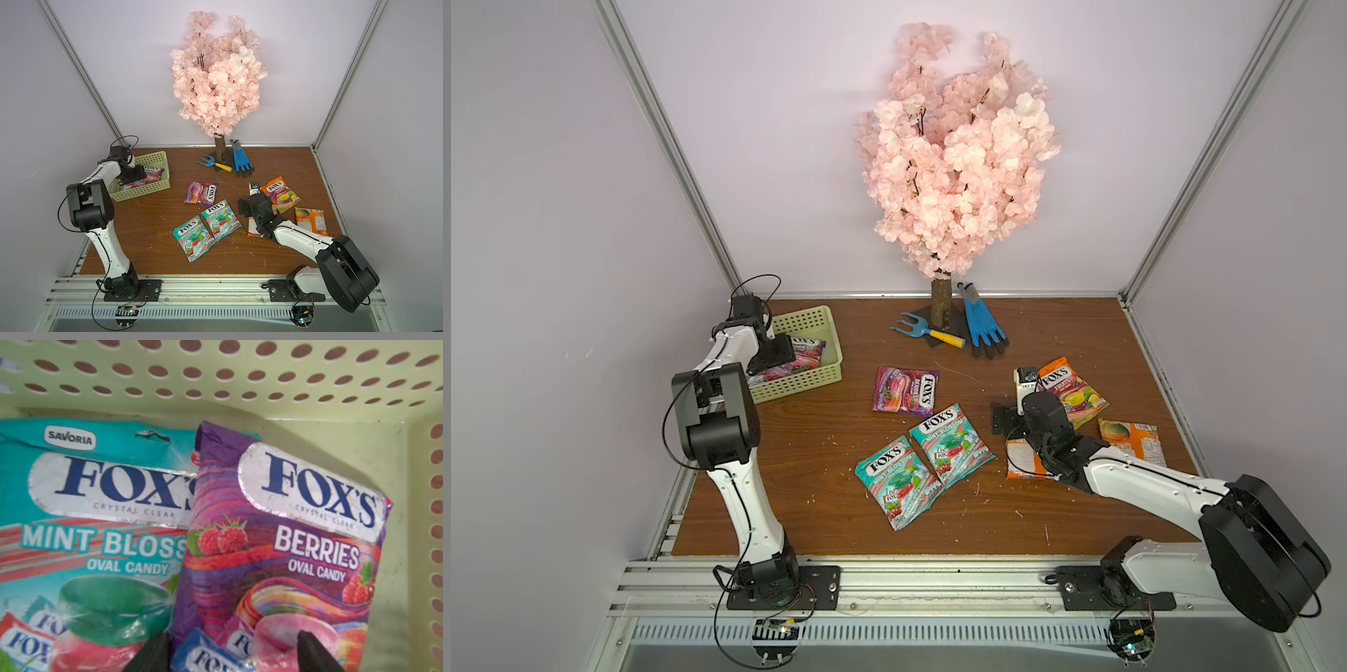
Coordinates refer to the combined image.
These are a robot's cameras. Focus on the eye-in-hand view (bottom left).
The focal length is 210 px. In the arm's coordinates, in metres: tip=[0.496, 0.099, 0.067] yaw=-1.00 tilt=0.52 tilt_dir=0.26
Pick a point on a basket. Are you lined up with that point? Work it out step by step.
Basket: pixel (255, 356)
Going straight down, the gripper lands at: (230, 631)
Offset right in the picture ≈ 0.008 m
Offset up in the picture ≈ 0.107 m
Picture right, in the arm's axes = (cos(yaw), sin(yaw)) = (cos(-1.00), sin(-1.00)) = (0.540, -0.841)
Picture up, in the arm's axes = (-sin(yaw), cos(yaw)) = (0.841, 0.540)
Move = offset right × picture right + offset up × picture up = 0.008 × (0.540, -0.841) + 0.107 × (0.841, 0.540) = (0.094, 0.051) m
Goal = tip + move = (0.496, 0.099) + (0.094, 0.051) = (0.590, 0.150) m
Length of the move = √(0.094² + 0.051²) = 0.107 m
Lined up (within 0.02 m)? 0.107 ≥ 0.02, so no
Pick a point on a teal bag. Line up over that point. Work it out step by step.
Teal bag: pixel (90, 538)
Going straight down, the gripper lands at: (230, 631)
Offset right in the picture ≈ -0.063 m
Offset up in the picture ≈ 0.038 m
Picture right, in the arm's axes = (cos(yaw), sin(yaw)) = (cos(-1.00), sin(-1.00)) = (0.540, -0.841)
Picture up, in the arm's axes = (-sin(yaw), cos(yaw)) = (0.841, 0.540)
Move = offset right × picture right + offset up × picture up = -0.063 × (0.540, -0.841) + 0.038 × (0.841, 0.540) = (-0.002, 0.074) m
Goal = tip + move = (0.496, 0.099) + (-0.002, 0.074) = (0.494, 0.173) m
Length of the move = √((-0.002)² + 0.074²) = 0.074 m
Lined up before moving (within 0.02 m)? 0.074 ≥ 0.02, so no
